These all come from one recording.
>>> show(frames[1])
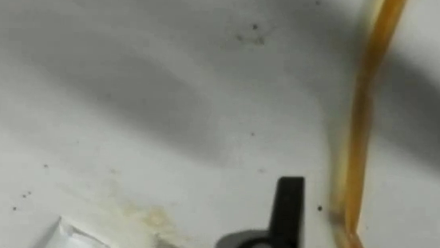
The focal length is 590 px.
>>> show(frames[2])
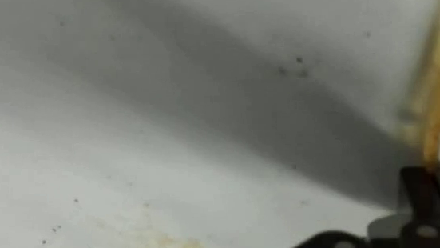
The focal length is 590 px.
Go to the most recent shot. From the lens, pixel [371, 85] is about 151 mm away.
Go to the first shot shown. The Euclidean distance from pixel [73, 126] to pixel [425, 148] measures 115 mm.
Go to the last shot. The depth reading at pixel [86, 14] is 165 mm.
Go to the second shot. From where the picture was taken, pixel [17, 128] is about 195 mm away.
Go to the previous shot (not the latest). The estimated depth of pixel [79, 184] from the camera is 218 mm.
